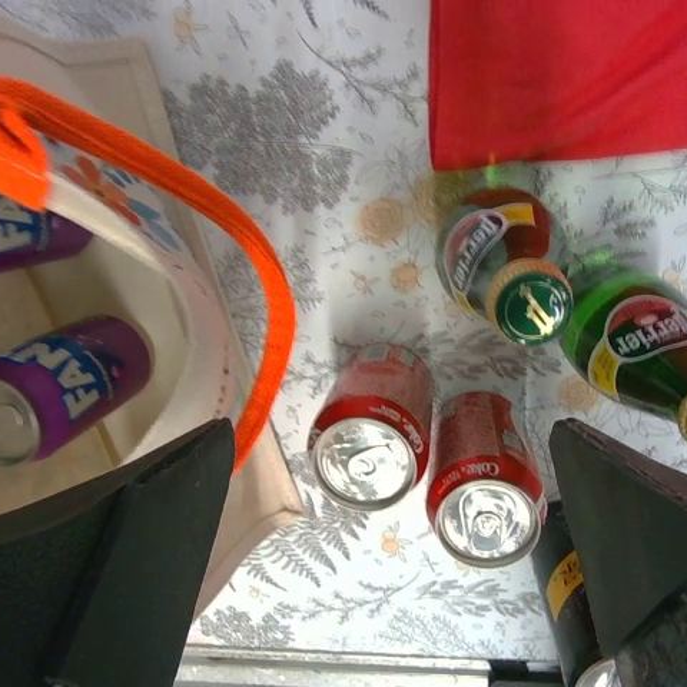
the black can left/right of gripper:
right
the green bottle at 636,337 forward separation from the jaw tips along the tool axis:
0.081 m
the green bottle at 636,337 side relative to gripper (left/right):
right
left/right shift for the red cloth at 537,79:
right by 0.081 m
the red cloth forward separation from the jaw tips along the tool axis:
0.240 m
TCP to the black can along tool axis:
0.031 m
